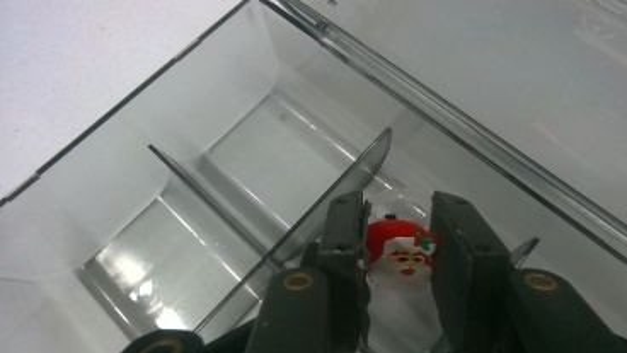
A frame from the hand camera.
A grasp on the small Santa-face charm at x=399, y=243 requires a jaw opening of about 1.3 centimetres.
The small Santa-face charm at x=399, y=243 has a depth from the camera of 7.8 centimetres.
